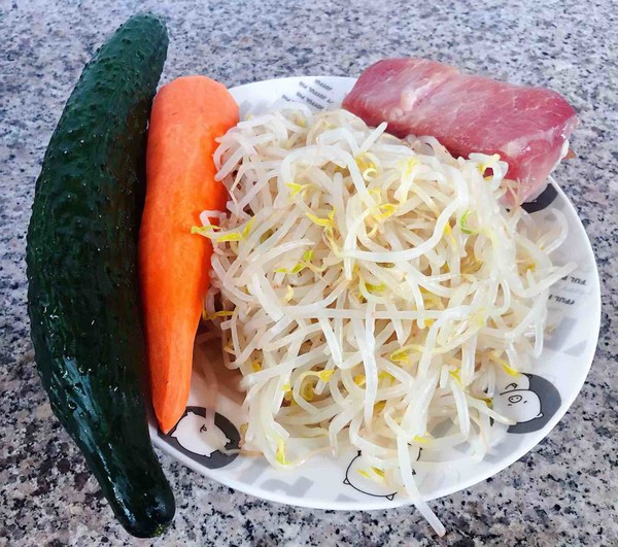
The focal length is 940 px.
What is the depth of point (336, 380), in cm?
43.0
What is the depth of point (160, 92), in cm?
50.7
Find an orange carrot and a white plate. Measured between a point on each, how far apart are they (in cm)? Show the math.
Orange carrot: pixel (173, 225), depth ≈ 44.0 cm
White plate: pixel (342, 472), depth ≈ 40.0 cm
Gap across the image ≈ 13.3 cm
Depth gap = 44.0 − 40.0 = 4.0 cm
Straight-line distance = √(gap across the image² + depth gap²) = √(13.3² + 4.0²) = 13.9 cm
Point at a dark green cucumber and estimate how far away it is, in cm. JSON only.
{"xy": [101, 270], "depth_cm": 40.1}
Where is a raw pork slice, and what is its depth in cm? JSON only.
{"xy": [469, 114], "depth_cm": 48.9}
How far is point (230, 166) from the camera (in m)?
0.470
